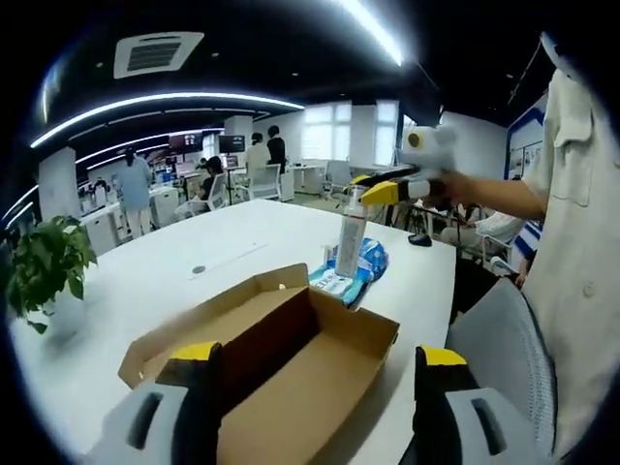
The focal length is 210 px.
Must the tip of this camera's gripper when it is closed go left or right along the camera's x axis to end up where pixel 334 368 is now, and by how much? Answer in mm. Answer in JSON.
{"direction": "right", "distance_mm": 25}

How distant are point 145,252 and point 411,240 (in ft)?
3.334

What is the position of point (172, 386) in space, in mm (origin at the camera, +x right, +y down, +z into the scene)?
(-58, 52, 51)

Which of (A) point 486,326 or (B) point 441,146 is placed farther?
(A) point 486,326

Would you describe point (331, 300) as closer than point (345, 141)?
Yes

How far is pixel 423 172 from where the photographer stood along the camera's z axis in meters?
0.247

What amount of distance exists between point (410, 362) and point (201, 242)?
2.394ft

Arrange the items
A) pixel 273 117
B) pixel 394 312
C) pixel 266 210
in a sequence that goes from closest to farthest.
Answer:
1. pixel 394 312
2. pixel 266 210
3. pixel 273 117

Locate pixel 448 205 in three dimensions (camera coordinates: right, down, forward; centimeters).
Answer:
(21.5, -7.9, 28.7)

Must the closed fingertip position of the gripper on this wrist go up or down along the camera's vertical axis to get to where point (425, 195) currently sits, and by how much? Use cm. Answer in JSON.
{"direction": "up", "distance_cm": 12.6}

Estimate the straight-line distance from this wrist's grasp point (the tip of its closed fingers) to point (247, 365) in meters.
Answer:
0.178

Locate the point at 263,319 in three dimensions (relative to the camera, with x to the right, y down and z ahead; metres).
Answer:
(-0.073, 0.086, 0.248)

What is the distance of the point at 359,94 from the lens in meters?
3.525

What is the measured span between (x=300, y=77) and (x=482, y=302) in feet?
14.928

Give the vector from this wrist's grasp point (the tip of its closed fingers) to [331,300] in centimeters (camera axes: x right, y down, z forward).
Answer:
(2.1, 2.0, 17.1)

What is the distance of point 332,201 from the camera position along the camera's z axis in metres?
4.094

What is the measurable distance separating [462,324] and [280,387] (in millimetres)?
349

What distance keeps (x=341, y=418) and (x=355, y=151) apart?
4.935m

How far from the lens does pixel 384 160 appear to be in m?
4.058

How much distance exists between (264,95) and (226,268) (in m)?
4.894

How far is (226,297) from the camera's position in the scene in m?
0.361

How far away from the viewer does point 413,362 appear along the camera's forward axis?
27.4 centimetres

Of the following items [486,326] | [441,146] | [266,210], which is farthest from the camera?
[266,210]

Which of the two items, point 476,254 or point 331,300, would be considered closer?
point 331,300

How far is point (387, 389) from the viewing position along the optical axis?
0.235m

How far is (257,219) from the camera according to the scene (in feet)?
2.941

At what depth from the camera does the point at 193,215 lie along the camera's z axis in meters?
2.290
